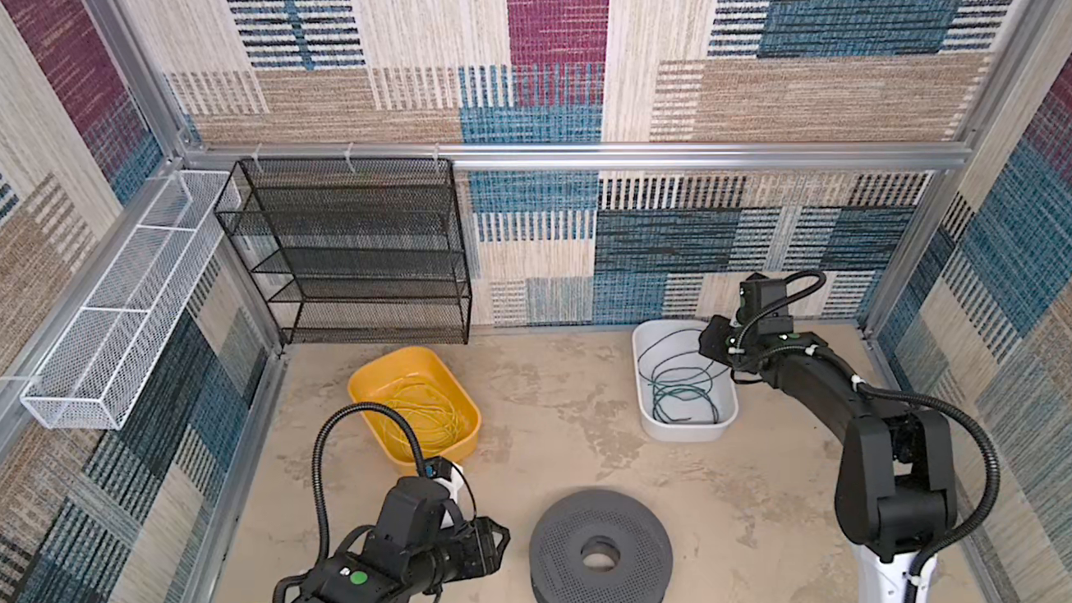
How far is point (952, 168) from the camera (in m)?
0.996
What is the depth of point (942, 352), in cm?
107.1
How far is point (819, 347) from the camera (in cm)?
76.5
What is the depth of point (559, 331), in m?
1.265
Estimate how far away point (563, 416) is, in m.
1.098
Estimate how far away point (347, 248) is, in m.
1.121
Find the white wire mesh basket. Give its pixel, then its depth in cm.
(94, 373), 71.7 cm
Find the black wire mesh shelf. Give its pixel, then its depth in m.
(340, 251), 1.126 m
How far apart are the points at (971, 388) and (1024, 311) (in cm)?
16.1
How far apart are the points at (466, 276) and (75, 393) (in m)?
0.616
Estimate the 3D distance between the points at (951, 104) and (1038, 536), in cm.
64.5
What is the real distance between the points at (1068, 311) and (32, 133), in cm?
126.5
